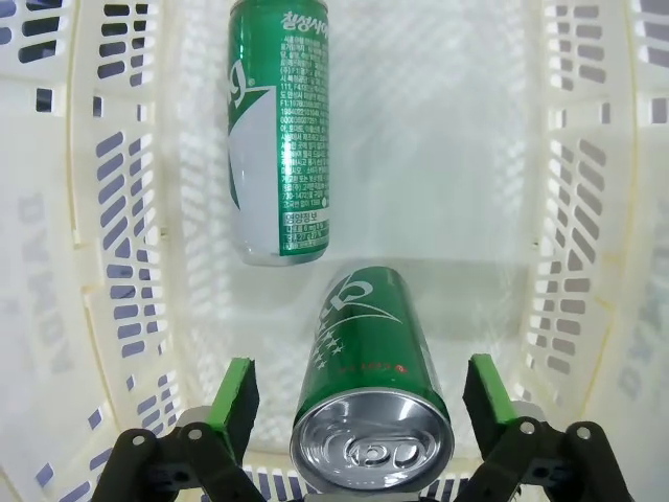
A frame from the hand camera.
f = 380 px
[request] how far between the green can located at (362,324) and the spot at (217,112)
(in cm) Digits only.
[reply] 15.3
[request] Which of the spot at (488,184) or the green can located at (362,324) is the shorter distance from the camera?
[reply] green can located at (362,324)
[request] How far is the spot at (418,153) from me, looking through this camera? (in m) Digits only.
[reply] 0.208
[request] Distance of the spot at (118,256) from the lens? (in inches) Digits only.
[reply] 6.8
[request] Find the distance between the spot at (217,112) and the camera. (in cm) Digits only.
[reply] 20.8
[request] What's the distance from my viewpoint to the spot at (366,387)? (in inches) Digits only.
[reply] 4.1
